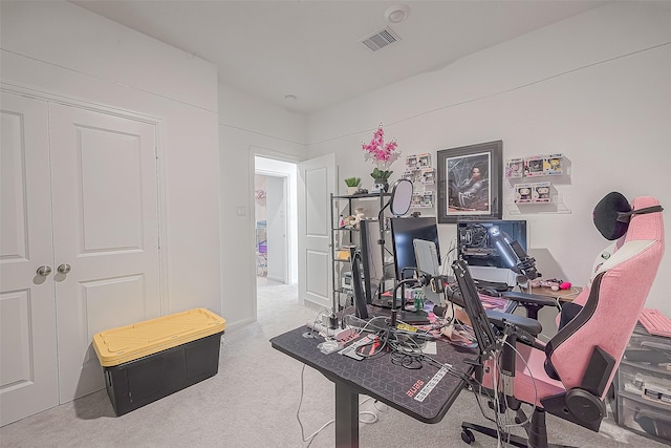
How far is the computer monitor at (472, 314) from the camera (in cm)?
98.7
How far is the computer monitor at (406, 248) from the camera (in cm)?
151.7
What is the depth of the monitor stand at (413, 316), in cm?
144.7
